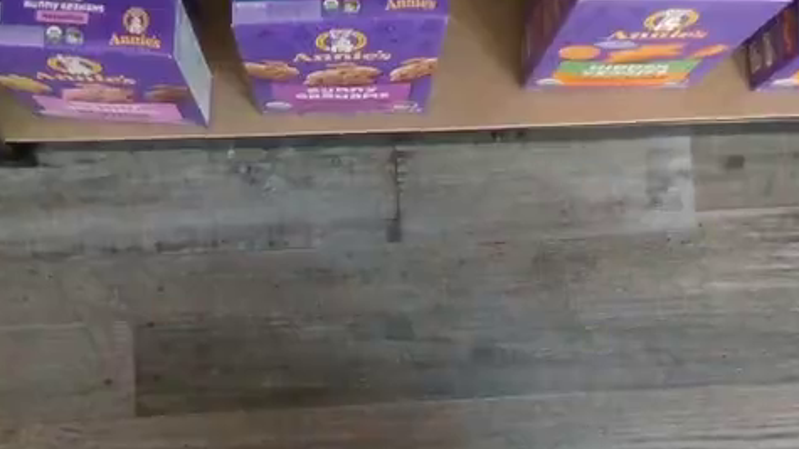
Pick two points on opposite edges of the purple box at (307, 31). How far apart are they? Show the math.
True span ≈ 13.7 cm
Edge pixels: (234, 31), (444, 31)
Span in pixels = 444 - 234 = 210 px
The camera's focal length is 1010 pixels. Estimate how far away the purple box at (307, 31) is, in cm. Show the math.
Depth = focal length · true span / span in pixels = 1010 · 13.7 / 210 = 65.9 cm
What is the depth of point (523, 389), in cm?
88.8
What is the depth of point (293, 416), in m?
0.88
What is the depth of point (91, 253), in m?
0.90
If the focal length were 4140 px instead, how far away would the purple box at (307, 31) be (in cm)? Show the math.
Depth = focal length · true span / span in pixels = 4140 · 13.7 / 210 = 270.1 cm
